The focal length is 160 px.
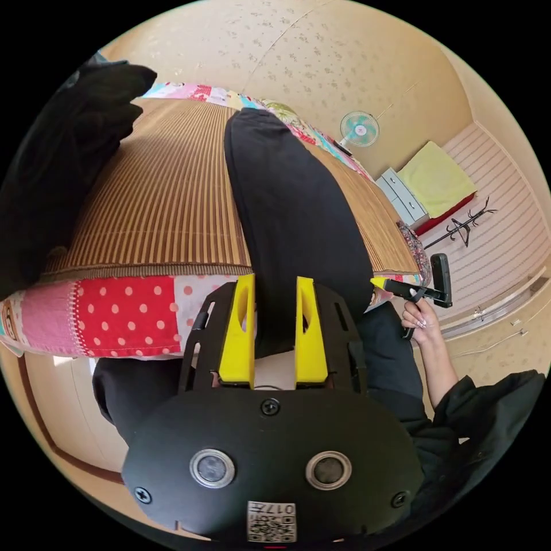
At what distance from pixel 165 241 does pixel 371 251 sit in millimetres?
501

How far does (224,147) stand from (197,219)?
0.241 metres

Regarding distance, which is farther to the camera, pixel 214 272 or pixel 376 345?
pixel 376 345

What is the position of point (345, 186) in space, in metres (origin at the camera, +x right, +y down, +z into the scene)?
(0.299, -0.416, 0.616)

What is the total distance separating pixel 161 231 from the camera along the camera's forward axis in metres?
0.157

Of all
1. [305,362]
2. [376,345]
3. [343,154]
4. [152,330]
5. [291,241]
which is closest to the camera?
[305,362]

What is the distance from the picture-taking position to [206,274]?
0.551ft

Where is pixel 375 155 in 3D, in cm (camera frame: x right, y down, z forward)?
(127.6, -165.3, 152.3)

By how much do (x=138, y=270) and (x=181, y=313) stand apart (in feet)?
0.214

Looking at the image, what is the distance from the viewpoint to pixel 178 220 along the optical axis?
173mm

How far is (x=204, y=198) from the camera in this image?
20.8 centimetres

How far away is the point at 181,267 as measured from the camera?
0.507 feet

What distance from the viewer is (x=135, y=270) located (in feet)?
0.417

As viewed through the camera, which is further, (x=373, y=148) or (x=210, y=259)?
(x=373, y=148)

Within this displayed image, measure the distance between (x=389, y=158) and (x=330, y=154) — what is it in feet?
5.463

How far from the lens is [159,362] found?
161 millimetres

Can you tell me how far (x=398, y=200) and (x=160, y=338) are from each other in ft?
8.760

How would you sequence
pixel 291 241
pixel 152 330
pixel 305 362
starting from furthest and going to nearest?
pixel 291 241 > pixel 152 330 > pixel 305 362

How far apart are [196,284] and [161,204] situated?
0.128 m

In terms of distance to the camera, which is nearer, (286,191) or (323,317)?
(323,317)

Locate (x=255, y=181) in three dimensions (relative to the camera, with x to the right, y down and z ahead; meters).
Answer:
(-0.042, -0.174, 0.252)

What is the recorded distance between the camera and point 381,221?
67.6 cm

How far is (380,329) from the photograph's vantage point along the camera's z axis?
0.428 meters
